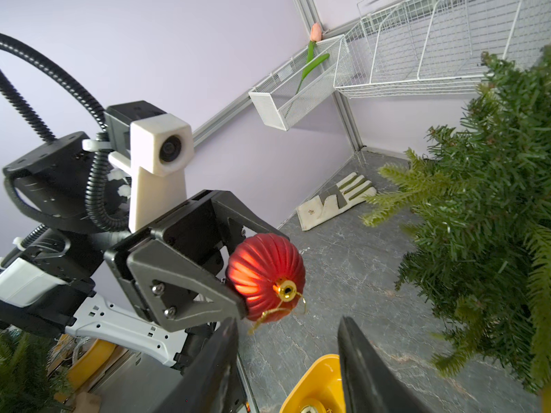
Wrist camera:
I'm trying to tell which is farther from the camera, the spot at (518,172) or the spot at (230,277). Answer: spot at (518,172)
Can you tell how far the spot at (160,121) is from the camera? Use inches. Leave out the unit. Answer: 5.7
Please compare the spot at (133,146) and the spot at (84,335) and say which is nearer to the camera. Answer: spot at (133,146)
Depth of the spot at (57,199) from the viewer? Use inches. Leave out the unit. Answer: 6.9
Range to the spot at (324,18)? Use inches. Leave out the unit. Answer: 26.0
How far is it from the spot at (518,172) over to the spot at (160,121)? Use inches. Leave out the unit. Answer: 10.4
